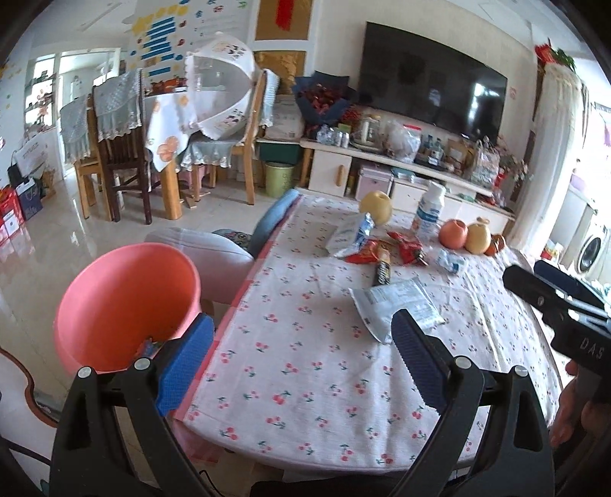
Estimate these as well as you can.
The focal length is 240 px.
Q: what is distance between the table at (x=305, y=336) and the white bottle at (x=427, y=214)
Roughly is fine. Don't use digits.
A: Thirty-nine centimetres.
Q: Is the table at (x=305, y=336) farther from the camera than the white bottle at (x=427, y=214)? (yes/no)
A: No.
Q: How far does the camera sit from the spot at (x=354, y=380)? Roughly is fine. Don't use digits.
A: Twenty-two centimetres.
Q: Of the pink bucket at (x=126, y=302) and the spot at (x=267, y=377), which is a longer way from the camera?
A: The pink bucket at (x=126, y=302).
